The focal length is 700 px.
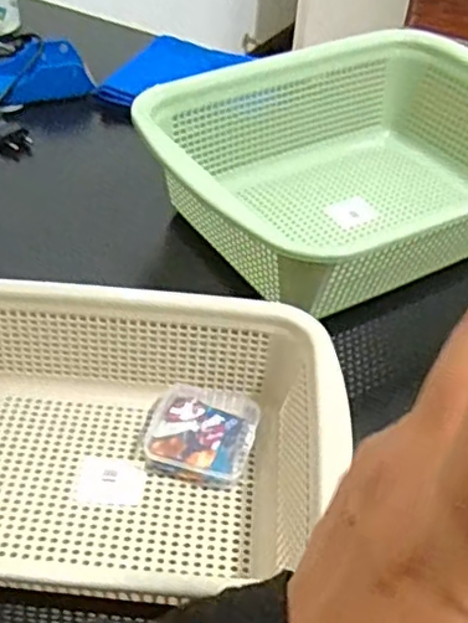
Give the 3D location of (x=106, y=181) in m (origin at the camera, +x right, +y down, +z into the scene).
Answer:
(-0.148, -0.149, 0.813)

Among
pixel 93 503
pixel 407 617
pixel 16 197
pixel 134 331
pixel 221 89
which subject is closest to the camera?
pixel 407 617

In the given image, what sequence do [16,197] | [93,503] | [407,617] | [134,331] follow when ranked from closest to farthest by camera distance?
1. [407,617]
2. [93,503]
3. [134,331]
4. [16,197]

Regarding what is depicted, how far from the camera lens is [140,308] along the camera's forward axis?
450 mm

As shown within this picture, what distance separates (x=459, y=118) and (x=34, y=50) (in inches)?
18.58

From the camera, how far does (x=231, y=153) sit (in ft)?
2.183

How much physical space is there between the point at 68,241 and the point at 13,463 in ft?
1.417

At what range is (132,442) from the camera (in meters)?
0.448

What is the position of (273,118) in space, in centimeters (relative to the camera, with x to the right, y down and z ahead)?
(3.6, -17.8, 66.8)

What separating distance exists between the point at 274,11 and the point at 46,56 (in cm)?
149.7

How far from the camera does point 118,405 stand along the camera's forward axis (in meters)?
0.470

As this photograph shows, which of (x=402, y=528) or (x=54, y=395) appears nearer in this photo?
(x=402, y=528)

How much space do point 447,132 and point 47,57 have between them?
436 millimetres

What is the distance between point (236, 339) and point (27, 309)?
0.137 m

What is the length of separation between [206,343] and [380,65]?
0.377 m

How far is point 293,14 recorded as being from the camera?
2105 mm

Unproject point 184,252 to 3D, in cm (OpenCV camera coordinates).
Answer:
(-4.7, -5.4, 65.6)

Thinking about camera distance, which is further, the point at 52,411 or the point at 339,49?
the point at 339,49

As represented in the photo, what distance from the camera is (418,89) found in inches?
27.21

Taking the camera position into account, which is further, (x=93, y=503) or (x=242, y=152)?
(x=242, y=152)

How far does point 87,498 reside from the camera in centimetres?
41.5

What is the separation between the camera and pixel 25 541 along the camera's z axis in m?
0.389

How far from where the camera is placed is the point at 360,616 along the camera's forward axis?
158 millimetres
